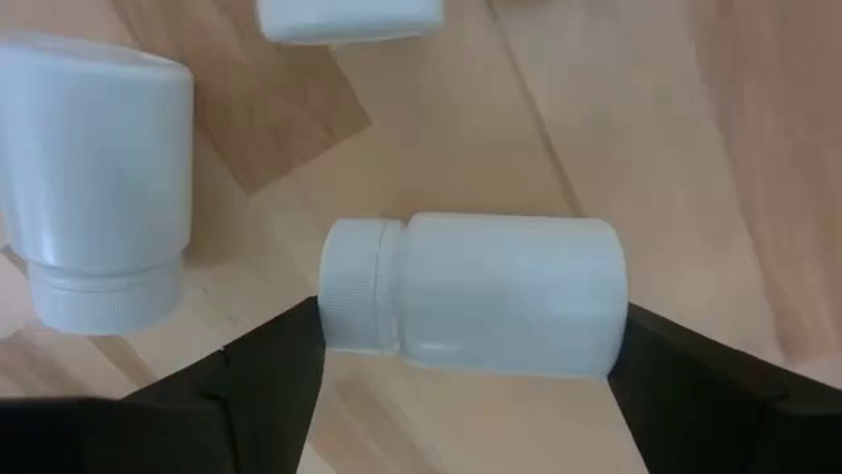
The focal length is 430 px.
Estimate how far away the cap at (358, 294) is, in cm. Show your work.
True size ~ 3.2 cm
Endpoints: (357, 350), (361, 220)
Size in the image = sqrt((361 - 357)**2 + (350 - 220)**2) = 130 px
Distance = focal length * true size / size in the image = 430 * 3.2 / 130 = 10.6 cm
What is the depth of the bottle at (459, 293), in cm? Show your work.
True size ~ 6.7 cm
Endpoints: (320, 288), (626, 299)
Size in the image = sqrt((626 - 320)**2 + (299 - 288)**2) = 306 px
Distance = focal length * true size / size in the image = 430 * 6.7 / 306 = 9.4 cm
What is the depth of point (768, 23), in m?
0.11
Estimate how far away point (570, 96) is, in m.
0.12
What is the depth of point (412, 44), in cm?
11.6
